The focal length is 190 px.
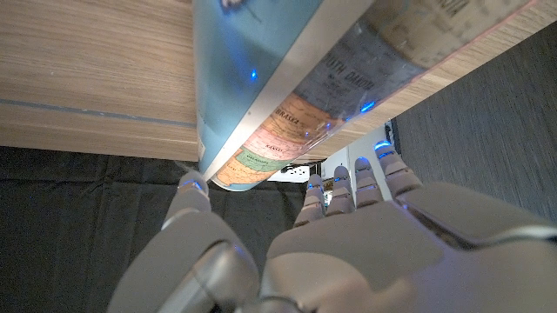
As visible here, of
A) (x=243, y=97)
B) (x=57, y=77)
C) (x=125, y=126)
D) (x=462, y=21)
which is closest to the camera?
(x=462, y=21)

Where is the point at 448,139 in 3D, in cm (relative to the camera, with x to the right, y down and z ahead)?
(114.6, -16.5, 130.5)

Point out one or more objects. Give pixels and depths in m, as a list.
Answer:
- map (287, 103): 0.113 m

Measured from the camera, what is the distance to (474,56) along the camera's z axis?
227mm

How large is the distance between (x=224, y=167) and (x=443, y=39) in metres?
0.233

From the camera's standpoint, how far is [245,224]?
28.49 inches

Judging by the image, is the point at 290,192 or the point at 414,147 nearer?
the point at 290,192

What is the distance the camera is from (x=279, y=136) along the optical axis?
0.484 ft

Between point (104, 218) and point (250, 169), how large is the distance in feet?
2.214

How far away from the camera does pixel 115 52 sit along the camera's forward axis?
22.7 centimetres

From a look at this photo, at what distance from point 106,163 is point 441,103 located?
1904 millimetres

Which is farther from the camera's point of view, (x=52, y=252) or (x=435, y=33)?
(x=52, y=252)

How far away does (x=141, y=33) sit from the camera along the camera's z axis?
0.671 ft

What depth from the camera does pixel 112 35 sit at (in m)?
0.207

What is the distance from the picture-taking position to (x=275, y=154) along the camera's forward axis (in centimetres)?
18.1

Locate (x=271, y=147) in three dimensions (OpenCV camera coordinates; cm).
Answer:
(-0.7, -1.5, 16.7)

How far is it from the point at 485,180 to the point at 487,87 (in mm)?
502

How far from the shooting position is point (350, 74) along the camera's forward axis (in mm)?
89
